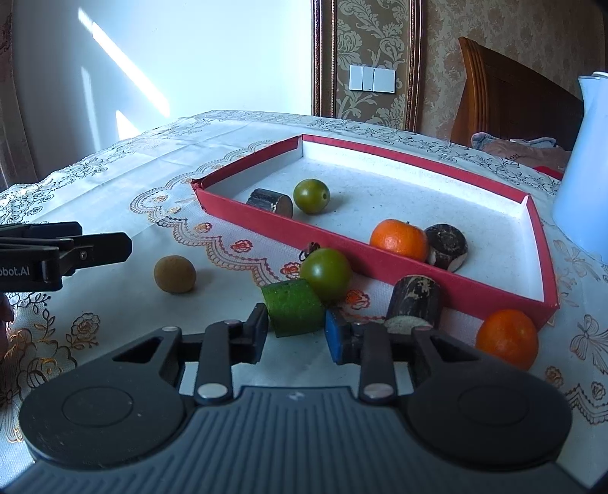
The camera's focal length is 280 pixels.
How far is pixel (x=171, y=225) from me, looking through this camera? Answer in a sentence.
By my estimate, pixel (x=171, y=225) is 26.4 centimetres from the camera.
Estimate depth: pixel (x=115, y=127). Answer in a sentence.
By my estimate, pixel (x=115, y=127) is 84.6 centimetres from the camera.
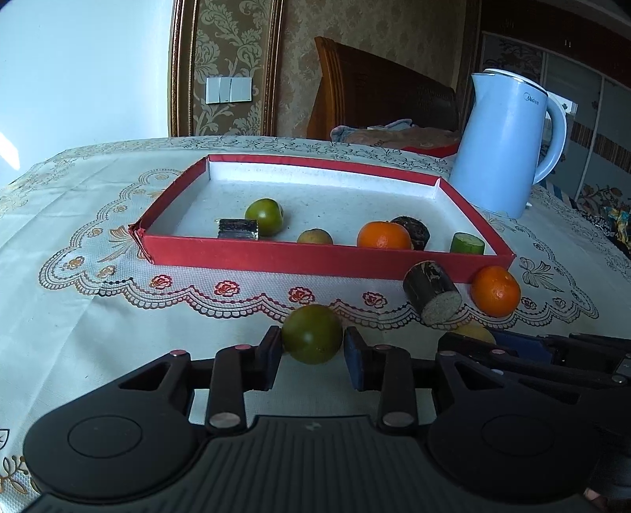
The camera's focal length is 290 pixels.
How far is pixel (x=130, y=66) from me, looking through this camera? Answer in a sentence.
By my estimate, pixel (x=130, y=66) is 59.1 centimetres from the camera.
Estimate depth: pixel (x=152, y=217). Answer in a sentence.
By my estimate, pixel (x=152, y=217) is 22.3 centimetres from the camera.
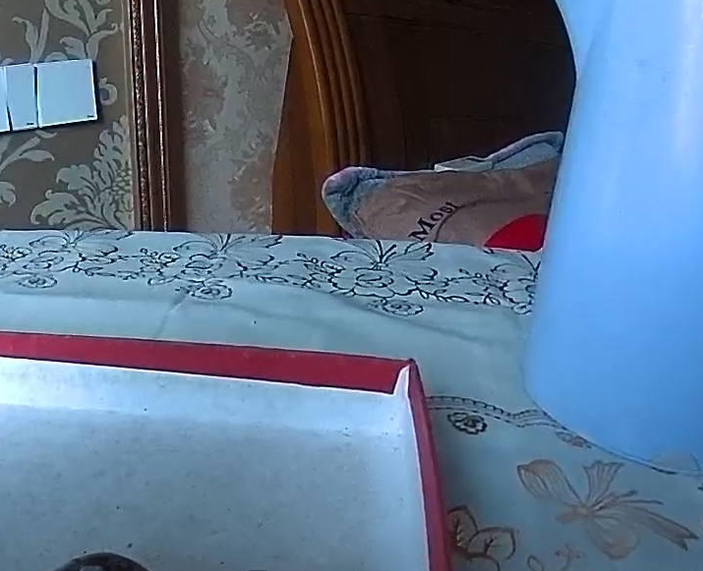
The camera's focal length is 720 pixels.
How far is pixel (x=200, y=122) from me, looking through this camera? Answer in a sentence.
By my estimate, pixel (x=200, y=122) is 114.3 centimetres from the camera.
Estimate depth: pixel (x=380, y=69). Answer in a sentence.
By my estimate, pixel (x=380, y=69) is 123.4 centimetres from the camera.
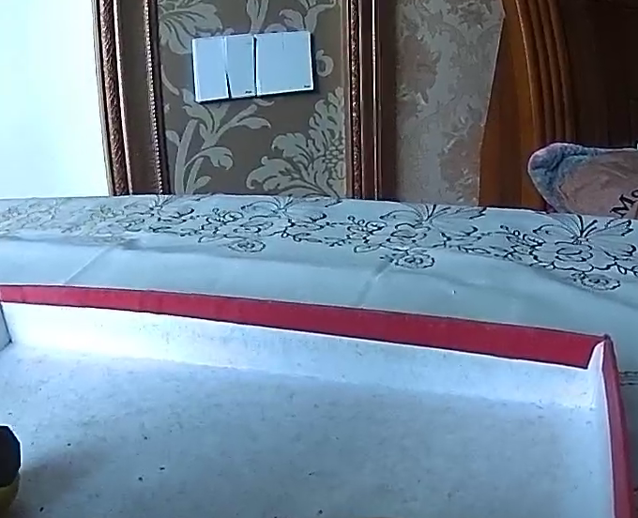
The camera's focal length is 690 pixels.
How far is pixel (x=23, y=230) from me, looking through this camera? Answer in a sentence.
By my estimate, pixel (x=23, y=230) is 58.8 centimetres from the camera.
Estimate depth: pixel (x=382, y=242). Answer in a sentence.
By my estimate, pixel (x=382, y=242) is 49.7 centimetres from the camera.
